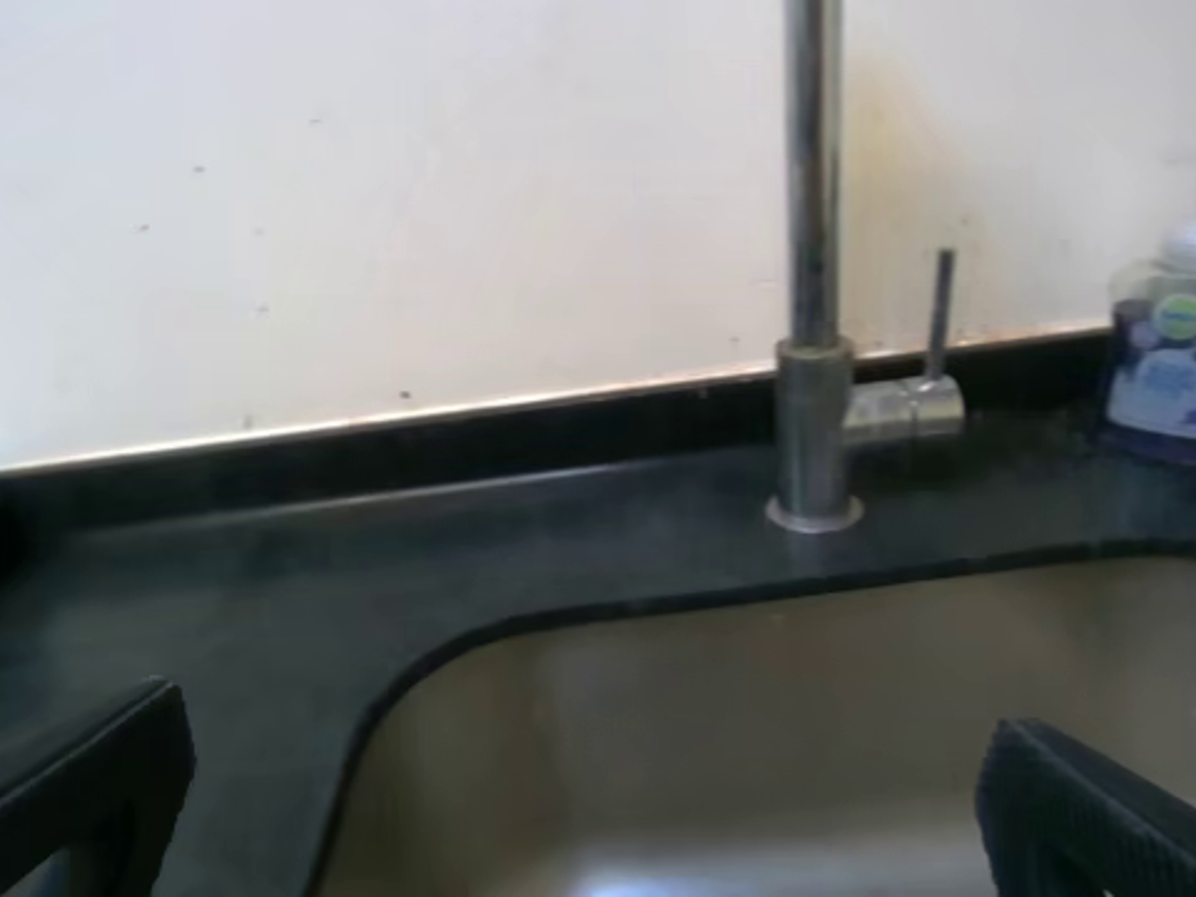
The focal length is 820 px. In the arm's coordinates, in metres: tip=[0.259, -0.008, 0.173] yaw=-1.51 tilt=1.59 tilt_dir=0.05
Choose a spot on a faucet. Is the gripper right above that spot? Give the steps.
Faucet: at (833, 414)
Where the gripper would land: below the picture
Error right in the picture ≈ 0.100 m
Error up in the picture ≈ 0.294 m
Picture right, in the arm's axes = (cos(yaw), sin(yaw)) = (cos(-1.51), sin(-1.51)) = (0.061, -0.998)
Picture up, in the arm's axes = (-sin(yaw), cos(yaw)) = (0.998, 0.061)
Move = error right · picture right + error up · picture up = 0.100 · (0.061, -0.998) + 0.294 · (0.998, 0.061) = (0.300, -0.082) m
Target = tip + move = (0.259, -0.008) + (0.300, -0.082) = (0.559, -0.090) m
Distance to move = √(0.300² + (-0.082)²) = 0.311 m
Lined up (within 0.02 m)? 0.311 ≥ 0.02, so no
